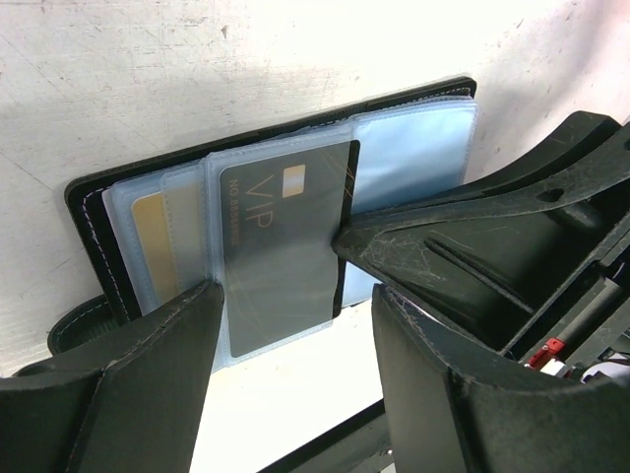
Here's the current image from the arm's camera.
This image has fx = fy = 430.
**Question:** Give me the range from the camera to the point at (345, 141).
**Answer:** The depth is 5.9 in.

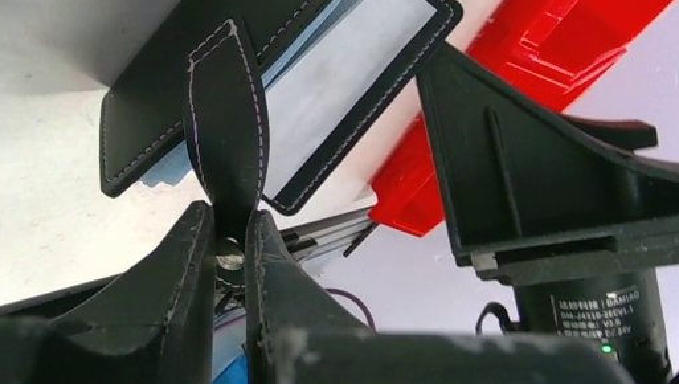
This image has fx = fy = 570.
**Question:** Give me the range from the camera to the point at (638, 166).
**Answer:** The depth is 8.3 in.

